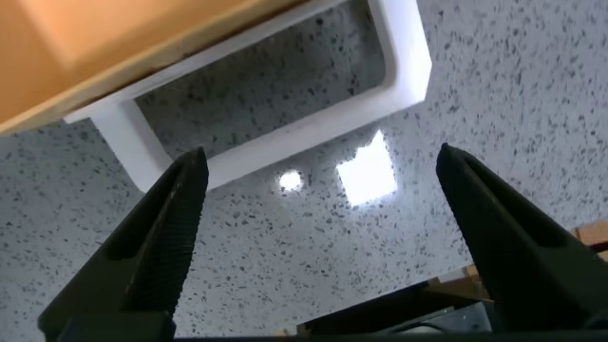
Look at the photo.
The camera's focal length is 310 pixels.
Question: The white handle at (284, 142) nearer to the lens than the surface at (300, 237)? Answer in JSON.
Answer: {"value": true}

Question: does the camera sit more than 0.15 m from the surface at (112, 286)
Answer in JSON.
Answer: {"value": false}

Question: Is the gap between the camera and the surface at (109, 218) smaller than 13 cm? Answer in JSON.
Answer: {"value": false}

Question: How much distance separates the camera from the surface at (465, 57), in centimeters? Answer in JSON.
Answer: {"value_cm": 16.3}

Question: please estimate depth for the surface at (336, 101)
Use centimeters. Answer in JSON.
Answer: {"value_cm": 16.8}

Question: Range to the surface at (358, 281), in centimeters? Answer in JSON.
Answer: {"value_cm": 20.6}

